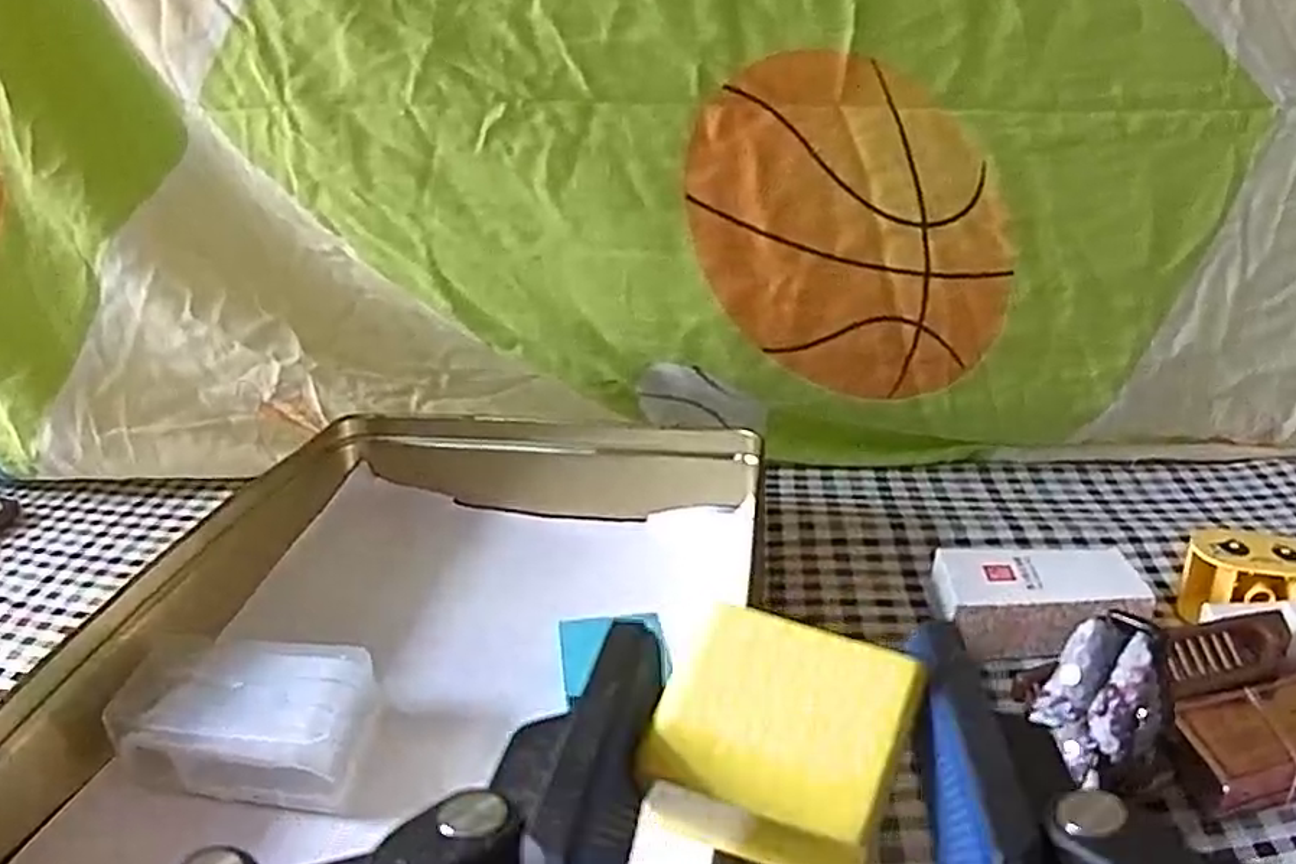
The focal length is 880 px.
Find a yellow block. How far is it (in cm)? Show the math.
Position in the image: (777, 732)
Edges: (659, 704), (892, 778)
Apparent size = √((892 - 659)² + (778 - 704)²) = 244 px
Real size ≈ 2.8 cm
Depth = focal length × real size / apparent size = 880 × 2.8 / 244 = 10.1 cm
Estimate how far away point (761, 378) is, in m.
0.413
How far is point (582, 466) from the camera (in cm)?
38.3
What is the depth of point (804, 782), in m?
0.094
